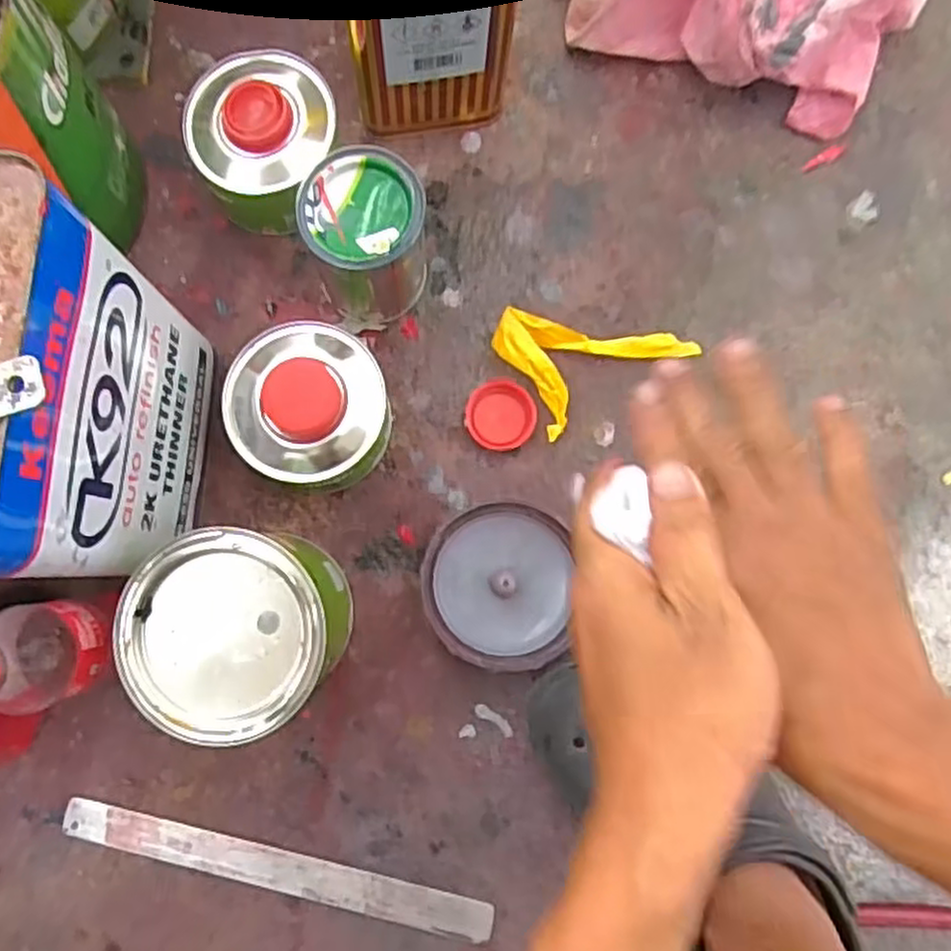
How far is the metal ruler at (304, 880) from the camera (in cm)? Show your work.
Edges: (65, 815), (494, 926)
Physical size ≈ 28.8 cm
Size in the image = √((494 − 65)² + (926 − 815)²) = 443 px
Focal length ≈ 760 px
Depth = focal length × physical size / size in the image = 760 × 28.8 / 443 = 49.4 cm
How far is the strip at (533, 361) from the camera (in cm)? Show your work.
Edges: (547, 439), (700, 347)
Physical size ≈ 12.1 cm
Size in the image = √((700 − 547)² + (439 − 347)²) = 179 px
Depth = focal length × physical size / size in the image = 760 × 12.1 / 179 = 51.4 cm
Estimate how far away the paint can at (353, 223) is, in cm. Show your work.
Edges: (360, 144), (360, 323)
Physical size ≈ 11.6 cm
Size in the image = 323 − 144 = 179 px
Depth = focal length × physical size / size in the image = 760 × 11.6 / 179 = 49.3 cm
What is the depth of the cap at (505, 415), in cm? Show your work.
Edges: (501, 377), (501, 452)
Physical size ≈ 5.1 cm
Size in the image = 452 − 377 = 75 px
Depth = focal length × physical size / size in the image = 760 × 5.1 / 75 = 51.7 cm
